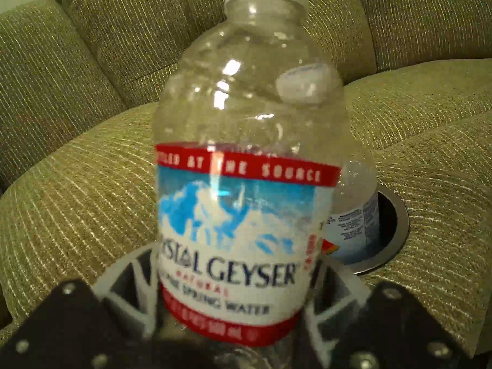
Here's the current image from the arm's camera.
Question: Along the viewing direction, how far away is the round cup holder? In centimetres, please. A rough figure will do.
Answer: 19 cm

